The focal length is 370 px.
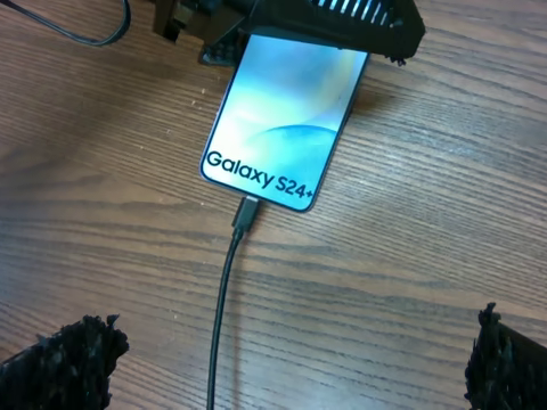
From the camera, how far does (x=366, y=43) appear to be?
0.466ft

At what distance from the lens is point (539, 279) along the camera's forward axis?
209 millimetres

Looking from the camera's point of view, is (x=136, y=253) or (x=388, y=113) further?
(x=136, y=253)

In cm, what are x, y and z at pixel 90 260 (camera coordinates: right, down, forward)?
(-13.7, 4.2, 28.7)

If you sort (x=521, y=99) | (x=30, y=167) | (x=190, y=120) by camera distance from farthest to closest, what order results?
(x=30, y=167) > (x=190, y=120) > (x=521, y=99)

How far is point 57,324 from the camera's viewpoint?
0.294 meters

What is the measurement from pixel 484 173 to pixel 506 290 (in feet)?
0.237

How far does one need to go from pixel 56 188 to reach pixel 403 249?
26.3 centimetres

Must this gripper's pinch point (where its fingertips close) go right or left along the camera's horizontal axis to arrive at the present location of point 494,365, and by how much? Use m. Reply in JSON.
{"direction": "right", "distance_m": 0.047}

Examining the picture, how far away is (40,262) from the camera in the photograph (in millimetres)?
299

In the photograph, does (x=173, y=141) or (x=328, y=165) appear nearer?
(x=328, y=165)

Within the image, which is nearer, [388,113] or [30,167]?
[388,113]

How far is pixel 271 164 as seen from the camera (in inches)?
9.55

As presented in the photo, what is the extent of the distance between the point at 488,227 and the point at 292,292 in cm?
13.0

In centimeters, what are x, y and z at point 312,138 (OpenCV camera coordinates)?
(2.6, -4.3, 23.8)

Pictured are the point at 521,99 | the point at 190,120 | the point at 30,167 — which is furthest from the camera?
the point at 30,167

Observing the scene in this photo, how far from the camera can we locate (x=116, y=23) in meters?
0.286

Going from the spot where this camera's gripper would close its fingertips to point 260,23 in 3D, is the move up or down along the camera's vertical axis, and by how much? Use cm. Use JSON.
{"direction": "up", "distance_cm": 9.3}

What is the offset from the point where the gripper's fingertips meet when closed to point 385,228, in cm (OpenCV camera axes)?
(6.6, -1.9, 13.8)

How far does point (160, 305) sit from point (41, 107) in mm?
183

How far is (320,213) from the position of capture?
0.243 meters

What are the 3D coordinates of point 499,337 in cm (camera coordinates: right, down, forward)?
(5.3, 3.1, 8.2)

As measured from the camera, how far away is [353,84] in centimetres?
23.3

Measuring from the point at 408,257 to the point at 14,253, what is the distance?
11.85 inches

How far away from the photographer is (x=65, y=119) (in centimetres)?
29.6

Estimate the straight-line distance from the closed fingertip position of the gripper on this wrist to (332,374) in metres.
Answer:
0.166

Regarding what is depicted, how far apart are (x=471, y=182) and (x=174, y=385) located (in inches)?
9.59
